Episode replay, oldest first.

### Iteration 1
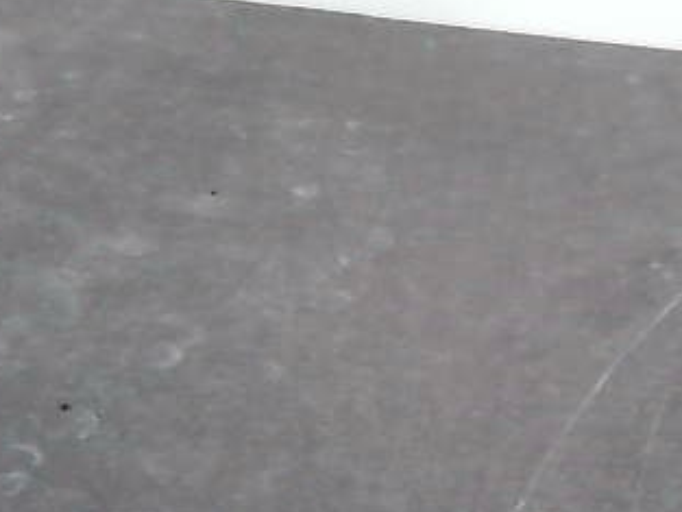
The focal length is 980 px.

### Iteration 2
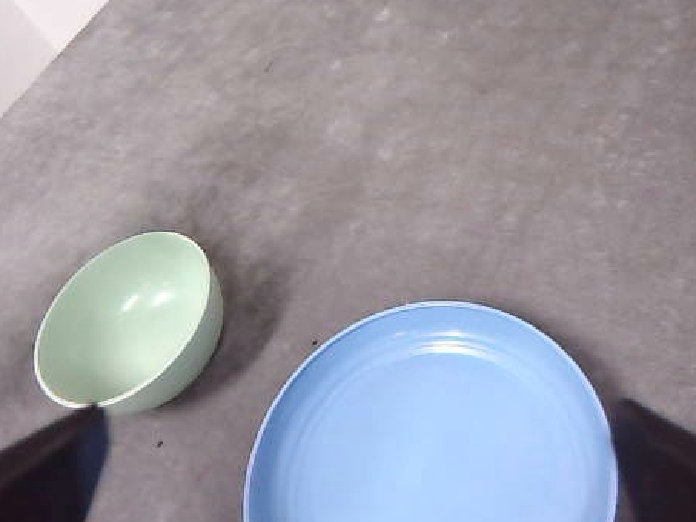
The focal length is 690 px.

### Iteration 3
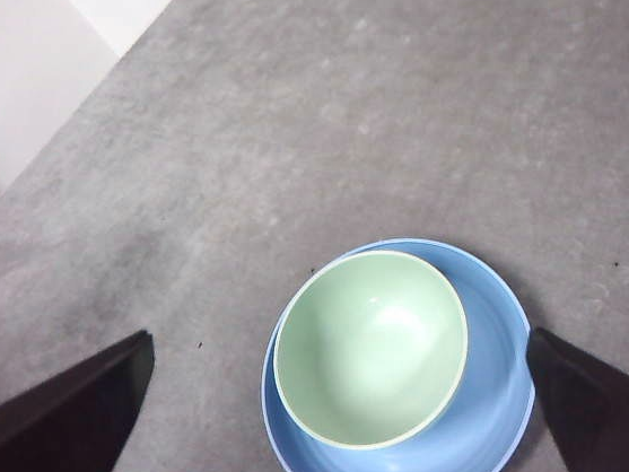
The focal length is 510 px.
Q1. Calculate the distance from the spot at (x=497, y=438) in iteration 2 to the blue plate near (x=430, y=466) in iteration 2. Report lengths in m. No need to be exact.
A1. The distance is about 0.04 metres.

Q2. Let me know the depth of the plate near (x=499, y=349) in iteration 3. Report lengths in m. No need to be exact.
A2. Estimated at 0.35 metres.

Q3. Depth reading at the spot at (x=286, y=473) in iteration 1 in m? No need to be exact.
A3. Somewhere near 0.30 metres.

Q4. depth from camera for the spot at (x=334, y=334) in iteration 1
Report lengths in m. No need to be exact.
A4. Looks like 0.37 metres.

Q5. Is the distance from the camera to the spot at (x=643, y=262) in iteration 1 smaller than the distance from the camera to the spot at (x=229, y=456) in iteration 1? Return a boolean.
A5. False

